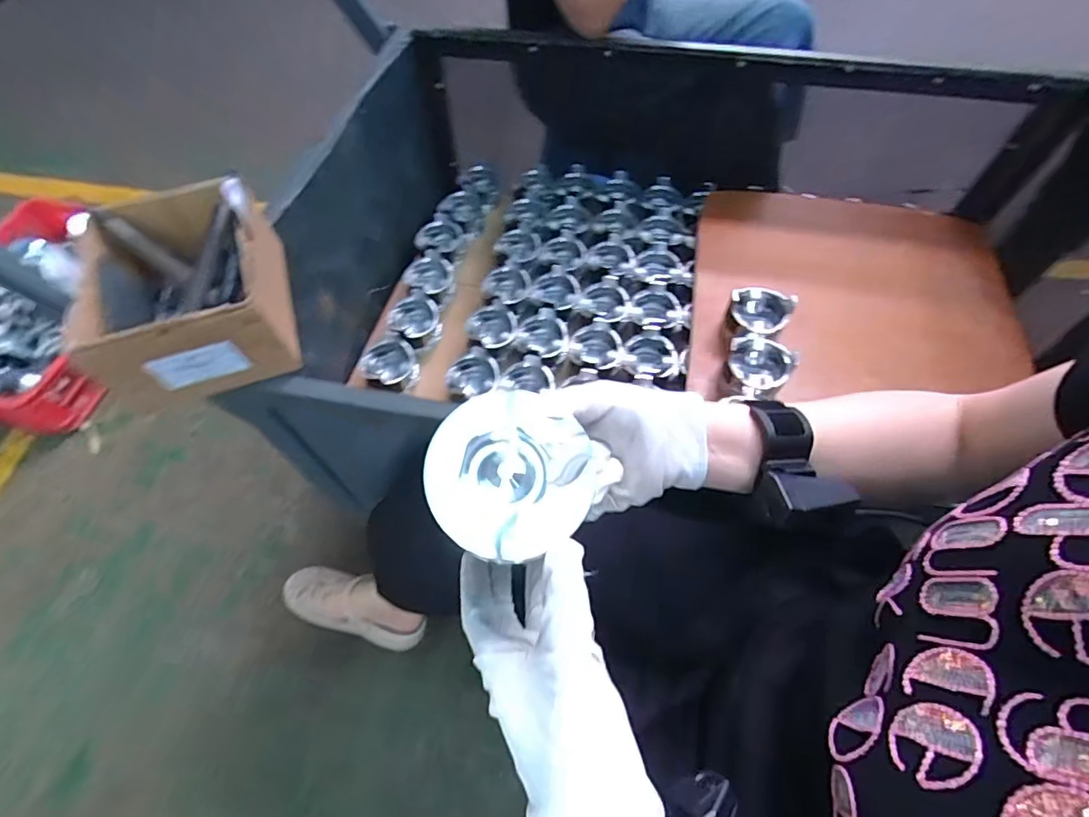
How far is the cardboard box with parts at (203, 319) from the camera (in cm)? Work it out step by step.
Opposite edges: (62, 333), (289, 280)
True size ≈ 22.5 cm
Size in pixels = √((289 - 62)² + (333 - 280)²) = 233 px
Focal length ≈ 510 px
Distance from the camera = focal length · true size / size in pixels = 510 · 22.5 / 233 = 49.2 cm
